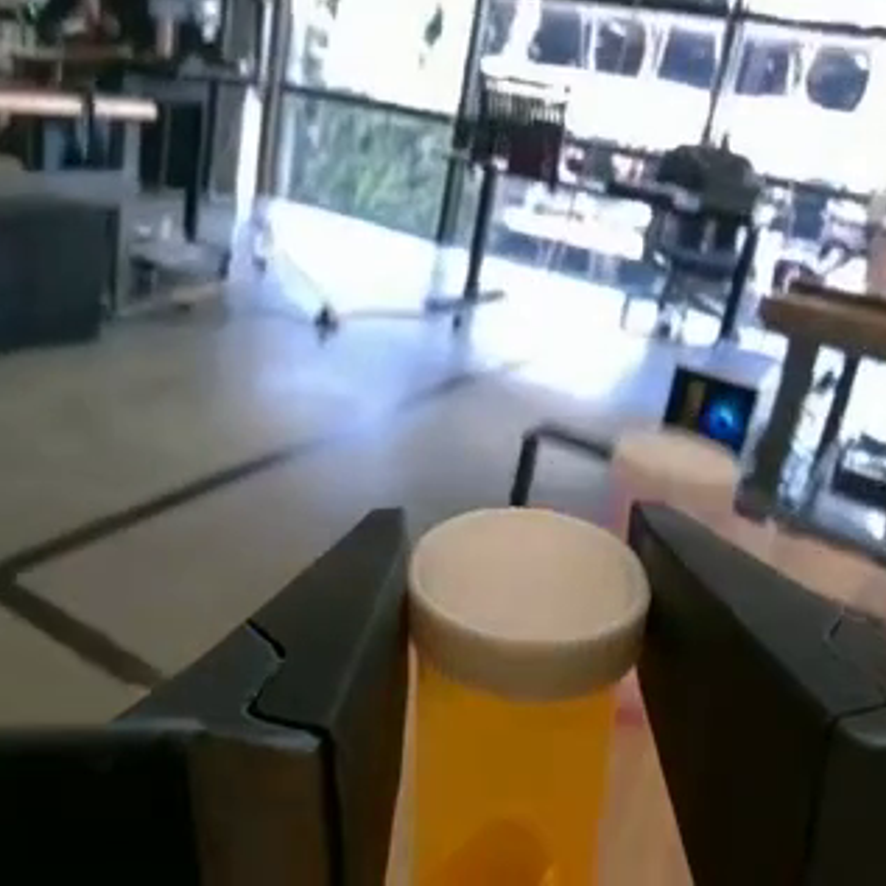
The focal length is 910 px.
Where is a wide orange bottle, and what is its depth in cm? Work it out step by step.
Position in the image: (526, 588)
Edge pixels: (417, 697), (613, 697)
Size in the image = 613 − 417 = 196 px
Real size ≈ 2.0 cm
Distance from the camera = focal length × real size ÷ size in the image = 910 × 2.0 ÷ 196 = 9.3 cm
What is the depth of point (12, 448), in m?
2.369
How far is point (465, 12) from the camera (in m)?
4.388
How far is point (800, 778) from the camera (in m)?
0.062
